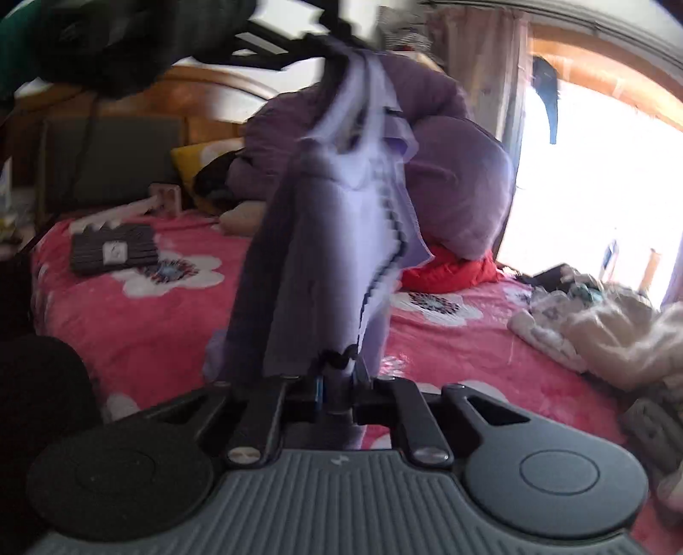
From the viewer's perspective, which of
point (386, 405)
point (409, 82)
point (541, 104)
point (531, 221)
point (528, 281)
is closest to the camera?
point (386, 405)

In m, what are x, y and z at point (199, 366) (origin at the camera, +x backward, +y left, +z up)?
(-0.377, 0.174, -0.098)

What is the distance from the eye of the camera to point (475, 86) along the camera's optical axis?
1.83 m

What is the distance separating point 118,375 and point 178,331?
0.12 m

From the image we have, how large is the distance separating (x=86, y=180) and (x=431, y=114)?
1.10m

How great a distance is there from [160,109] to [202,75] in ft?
0.80

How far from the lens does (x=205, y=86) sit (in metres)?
1.09

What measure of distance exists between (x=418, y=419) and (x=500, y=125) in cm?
236.2

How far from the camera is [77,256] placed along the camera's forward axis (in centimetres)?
46.1

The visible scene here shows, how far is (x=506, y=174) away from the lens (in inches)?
28.42

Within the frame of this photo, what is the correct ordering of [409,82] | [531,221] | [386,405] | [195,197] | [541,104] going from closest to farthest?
[386,405] → [409,82] → [195,197] → [541,104] → [531,221]

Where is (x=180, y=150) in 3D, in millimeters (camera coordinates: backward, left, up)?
(-1014, 582, 524)

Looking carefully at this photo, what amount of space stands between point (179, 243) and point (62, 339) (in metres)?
0.47

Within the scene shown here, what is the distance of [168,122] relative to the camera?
3.295ft

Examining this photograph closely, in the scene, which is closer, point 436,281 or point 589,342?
point 589,342

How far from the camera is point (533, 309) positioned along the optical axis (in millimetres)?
814

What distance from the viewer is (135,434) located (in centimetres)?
5.7

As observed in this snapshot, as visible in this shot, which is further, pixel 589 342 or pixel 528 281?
pixel 528 281

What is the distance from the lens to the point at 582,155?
2.33 m

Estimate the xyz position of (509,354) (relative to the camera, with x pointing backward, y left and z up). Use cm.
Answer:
(-54.9, -34.1, -12.8)

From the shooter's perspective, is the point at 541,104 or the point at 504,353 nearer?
the point at 504,353

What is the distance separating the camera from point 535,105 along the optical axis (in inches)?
79.46

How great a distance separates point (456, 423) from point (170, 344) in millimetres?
422
